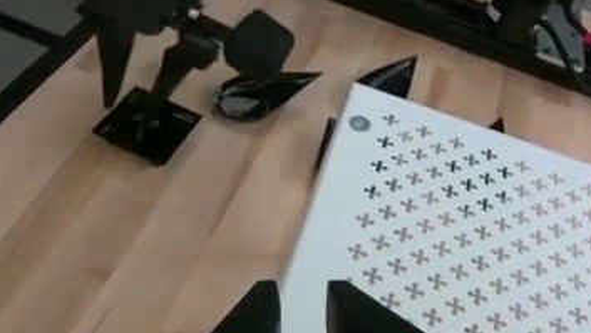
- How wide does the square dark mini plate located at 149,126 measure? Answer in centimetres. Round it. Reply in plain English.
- The breadth of the square dark mini plate located at 149,126 is about 6cm.
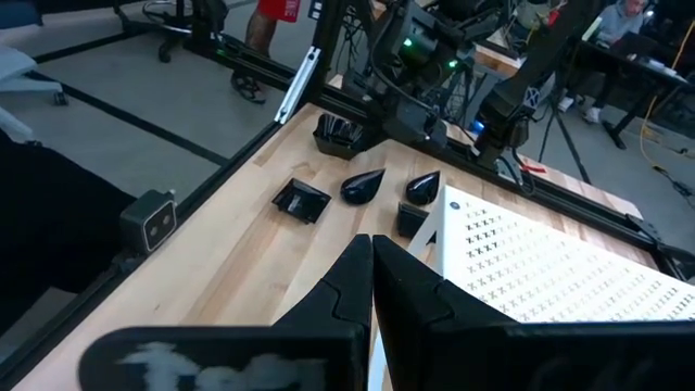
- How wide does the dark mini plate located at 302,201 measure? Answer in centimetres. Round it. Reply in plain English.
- The breadth of the dark mini plate located at 302,201 is about 6cm.
